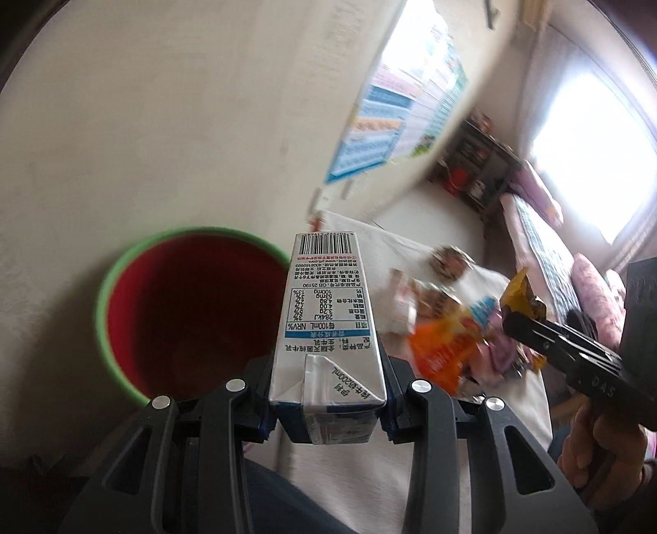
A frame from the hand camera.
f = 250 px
further back: the spot at pixel (364, 314) or the spot at pixel (134, 393): the spot at pixel (134, 393)
the spot at pixel (183, 208) depth (from camera): 30.3 cm
viewer distance to the spot at pixel (171, 207): 28.4 cm
camera range to the spot at pixel (440, 339): 28.6 cm
the spot at pixel (529, 185) vs the spot at pixel (157, 95) depth delta: 138.6 cm
line length the spot at pixel (183, 208) to the spot at pixel (171, 207): 2.1 cm
the spot at pixel (529, 185) ↔ the spot at pixel (440, 339) distance: 220.3 cm
